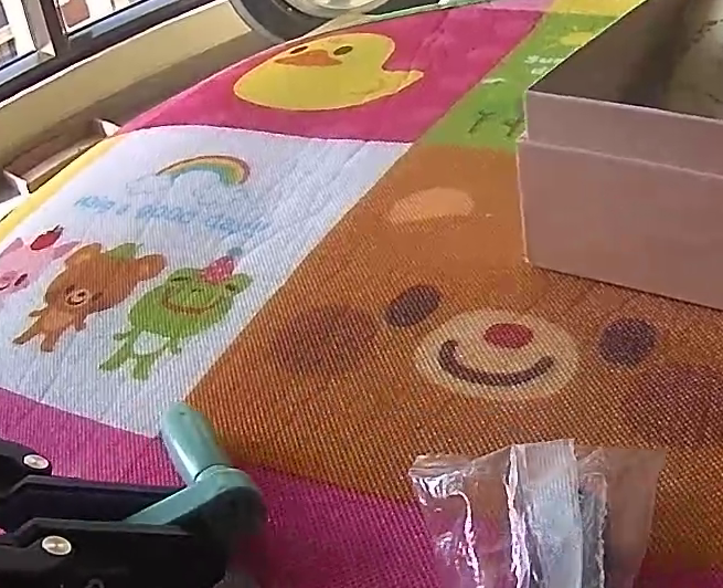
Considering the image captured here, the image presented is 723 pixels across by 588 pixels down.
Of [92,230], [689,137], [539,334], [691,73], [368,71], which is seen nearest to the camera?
[689,137]

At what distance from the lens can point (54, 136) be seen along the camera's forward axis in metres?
2.13

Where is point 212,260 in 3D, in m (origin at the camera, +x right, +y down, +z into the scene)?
(-0.065, -0.016, 0.357)

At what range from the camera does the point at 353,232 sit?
13.72 inches

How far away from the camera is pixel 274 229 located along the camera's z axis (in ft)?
1.20

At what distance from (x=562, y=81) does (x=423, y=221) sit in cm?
8.8

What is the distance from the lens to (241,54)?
2.39 m

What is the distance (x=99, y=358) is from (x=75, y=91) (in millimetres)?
2032

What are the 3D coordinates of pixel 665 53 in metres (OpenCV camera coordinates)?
(0.135, -0.117, 0.358)

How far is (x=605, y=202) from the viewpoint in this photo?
266mm

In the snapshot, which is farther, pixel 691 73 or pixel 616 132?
pixel 691 73

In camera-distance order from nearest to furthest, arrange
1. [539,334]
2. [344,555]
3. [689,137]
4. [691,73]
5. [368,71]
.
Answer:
[344,555] → [689,137] → [539,334] → [691,73] → [368,71]

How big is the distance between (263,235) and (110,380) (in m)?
0.10

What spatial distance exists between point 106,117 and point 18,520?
215.9 cm

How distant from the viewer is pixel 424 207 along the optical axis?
35.4 cm

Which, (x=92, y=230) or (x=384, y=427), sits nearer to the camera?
(x=384, y=427)

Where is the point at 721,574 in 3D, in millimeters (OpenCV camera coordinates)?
(88, 69, 181)

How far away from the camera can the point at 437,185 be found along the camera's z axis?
1.207 feet

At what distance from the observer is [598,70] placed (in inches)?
12.14

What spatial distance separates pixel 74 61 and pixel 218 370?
6.934 ft

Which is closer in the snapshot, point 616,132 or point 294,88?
point 616,132

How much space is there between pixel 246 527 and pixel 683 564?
11.6 centimetres

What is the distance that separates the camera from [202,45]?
2.32 meters
